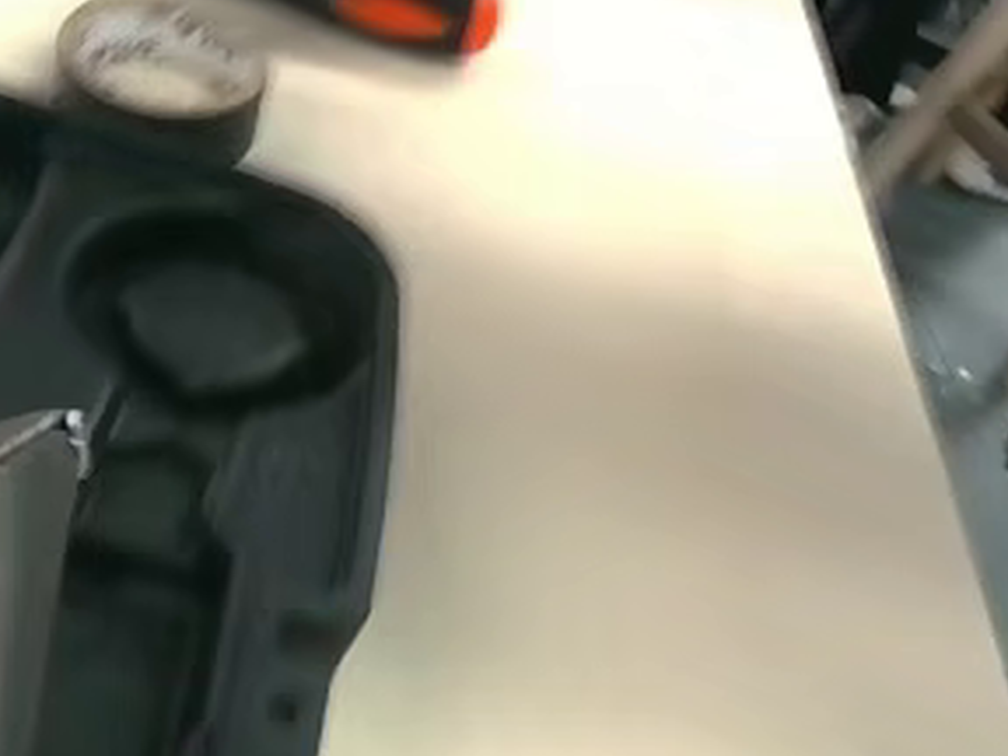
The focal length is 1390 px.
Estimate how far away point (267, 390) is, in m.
0.25
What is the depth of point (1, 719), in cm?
8.5
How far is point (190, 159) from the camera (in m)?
0.27
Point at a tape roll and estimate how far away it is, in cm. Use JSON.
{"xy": [148, 68], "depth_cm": 30.2}
